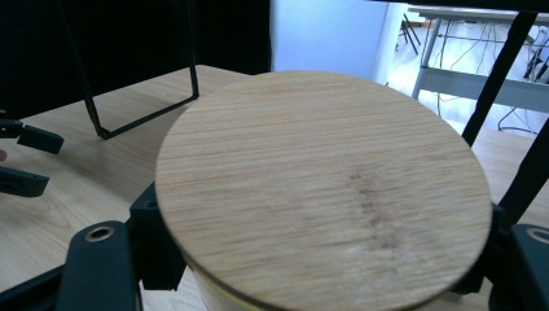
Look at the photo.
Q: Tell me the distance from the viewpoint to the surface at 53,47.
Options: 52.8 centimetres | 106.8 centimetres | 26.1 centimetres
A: 106.8 centimetres
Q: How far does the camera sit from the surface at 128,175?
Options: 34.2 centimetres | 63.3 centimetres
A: 34.2 centimetres
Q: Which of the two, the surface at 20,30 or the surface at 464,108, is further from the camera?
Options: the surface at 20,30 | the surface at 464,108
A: the surface at 464,108
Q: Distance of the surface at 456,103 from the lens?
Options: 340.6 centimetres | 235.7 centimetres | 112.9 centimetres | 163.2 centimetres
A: 235.7 centimetres
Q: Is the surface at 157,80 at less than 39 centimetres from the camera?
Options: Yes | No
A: No
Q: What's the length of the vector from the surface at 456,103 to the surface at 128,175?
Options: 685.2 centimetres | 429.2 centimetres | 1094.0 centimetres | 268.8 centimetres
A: 268.8 centimetres
